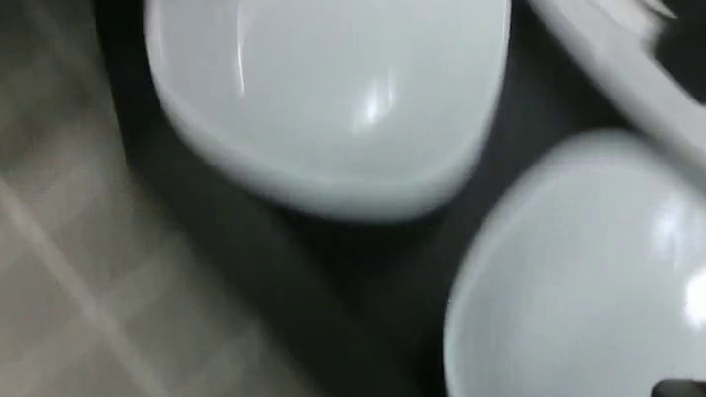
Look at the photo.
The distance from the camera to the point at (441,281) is 0.333 meters.
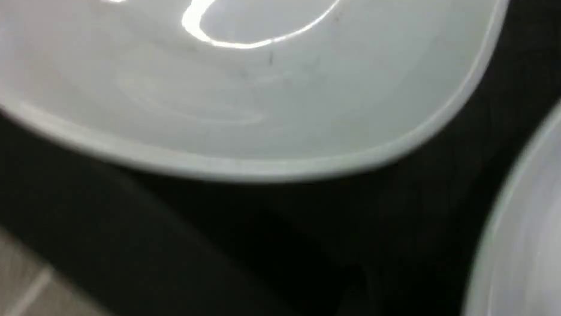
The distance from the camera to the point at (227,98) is 0.128 meters.
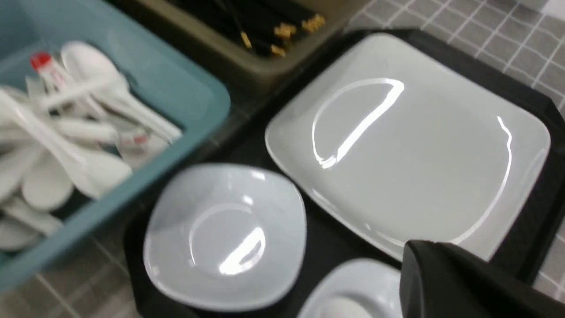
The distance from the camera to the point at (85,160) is 0.332 meters.
